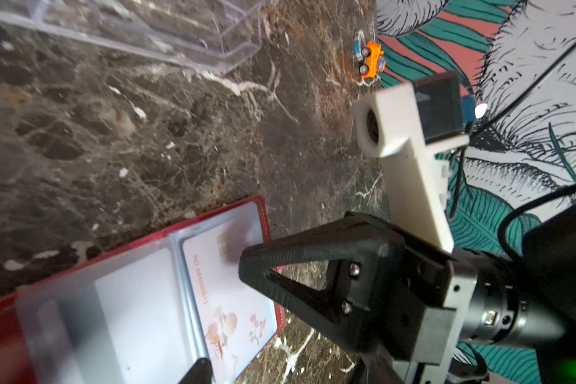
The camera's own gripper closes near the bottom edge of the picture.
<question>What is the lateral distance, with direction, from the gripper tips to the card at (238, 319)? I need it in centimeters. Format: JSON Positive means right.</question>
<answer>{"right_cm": -3.3}</answer>
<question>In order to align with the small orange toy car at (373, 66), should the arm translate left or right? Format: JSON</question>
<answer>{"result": "right"}</answer>
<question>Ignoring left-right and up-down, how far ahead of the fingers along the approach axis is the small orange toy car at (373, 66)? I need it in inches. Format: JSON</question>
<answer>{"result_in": 15.8}</answer>
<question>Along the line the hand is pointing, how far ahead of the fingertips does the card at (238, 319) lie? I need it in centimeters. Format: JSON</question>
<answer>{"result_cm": 6.4}</answer>
